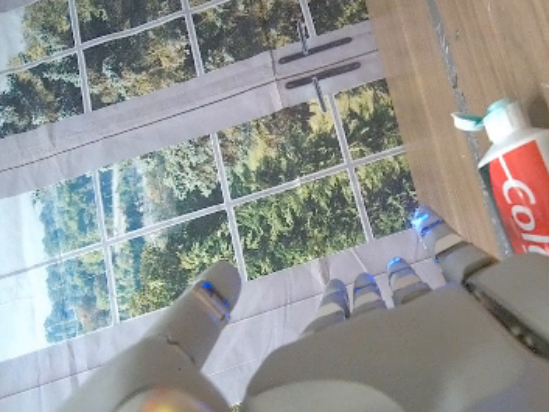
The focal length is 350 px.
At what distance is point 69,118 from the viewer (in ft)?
2.242

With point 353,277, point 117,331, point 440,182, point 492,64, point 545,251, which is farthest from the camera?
point 117,331

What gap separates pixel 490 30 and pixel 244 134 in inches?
17.33

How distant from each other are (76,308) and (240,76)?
1.360 feet

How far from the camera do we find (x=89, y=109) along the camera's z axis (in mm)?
678

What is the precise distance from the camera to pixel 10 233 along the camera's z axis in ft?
2.150

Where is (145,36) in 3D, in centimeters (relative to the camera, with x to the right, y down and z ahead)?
(-21.1, -26.8, 68.4)

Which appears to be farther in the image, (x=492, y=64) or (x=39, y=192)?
(x=39, y=192)

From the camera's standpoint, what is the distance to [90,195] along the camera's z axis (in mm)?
636

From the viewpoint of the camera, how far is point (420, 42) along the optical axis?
327 millimetres

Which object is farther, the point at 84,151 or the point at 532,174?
the point at 84,151

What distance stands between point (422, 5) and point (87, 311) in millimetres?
587

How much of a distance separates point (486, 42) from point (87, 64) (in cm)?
68.0

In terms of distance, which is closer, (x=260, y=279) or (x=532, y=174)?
(x=532, y=174)

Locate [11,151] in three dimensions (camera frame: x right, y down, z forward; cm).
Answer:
(-41.8, -7.9, 69.3)

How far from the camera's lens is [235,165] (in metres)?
0.587

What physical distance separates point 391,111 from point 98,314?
20.87 inches

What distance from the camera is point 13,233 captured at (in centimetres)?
65.4

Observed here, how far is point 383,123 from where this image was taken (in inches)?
21.17

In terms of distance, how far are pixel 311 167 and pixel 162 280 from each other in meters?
0.276

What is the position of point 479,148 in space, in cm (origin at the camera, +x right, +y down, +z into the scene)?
(15.3, -4.0, 23.5)

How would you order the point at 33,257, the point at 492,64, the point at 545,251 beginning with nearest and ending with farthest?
the point at 545,251
the point at 492,64
the point at 33,257

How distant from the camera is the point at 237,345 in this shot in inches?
20.53
